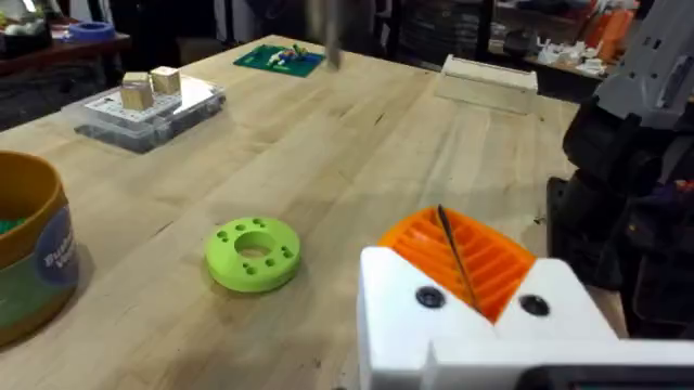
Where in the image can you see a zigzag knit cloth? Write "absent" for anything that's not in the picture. absent
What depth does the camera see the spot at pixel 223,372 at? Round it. Approx. 0.29 m.
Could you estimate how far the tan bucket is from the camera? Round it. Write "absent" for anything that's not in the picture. Approx. 0.27 m.
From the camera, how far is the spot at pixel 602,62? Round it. Approx. 2.03 m.
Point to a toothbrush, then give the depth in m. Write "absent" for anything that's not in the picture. absent
